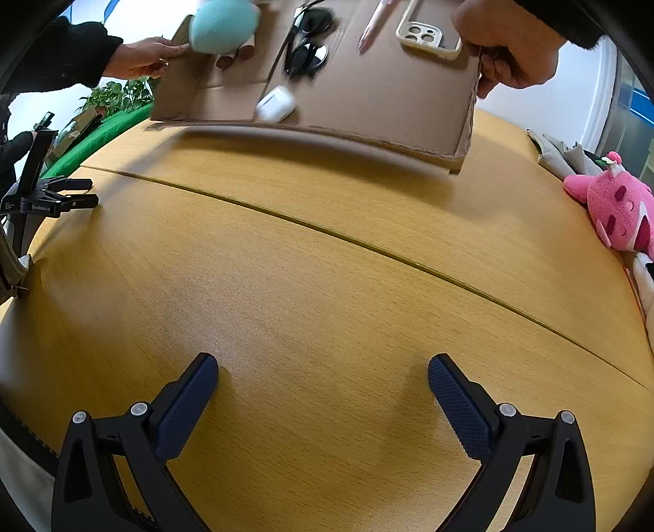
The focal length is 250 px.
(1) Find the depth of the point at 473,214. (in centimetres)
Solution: about 19.0 cm
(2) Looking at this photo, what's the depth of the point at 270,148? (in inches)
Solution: about 10.2 in
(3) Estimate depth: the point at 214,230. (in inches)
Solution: about 6.8 in
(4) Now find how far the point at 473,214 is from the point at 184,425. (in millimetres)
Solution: about 245 mm
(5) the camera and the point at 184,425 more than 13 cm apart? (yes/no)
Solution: no
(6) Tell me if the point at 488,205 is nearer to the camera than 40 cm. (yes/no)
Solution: yes
